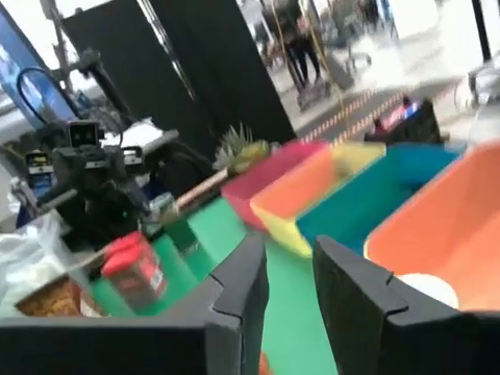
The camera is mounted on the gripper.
you're the gripper. is the orange bin at [488, 230] less than 40 cm from your fingertips? (Y/N) Y
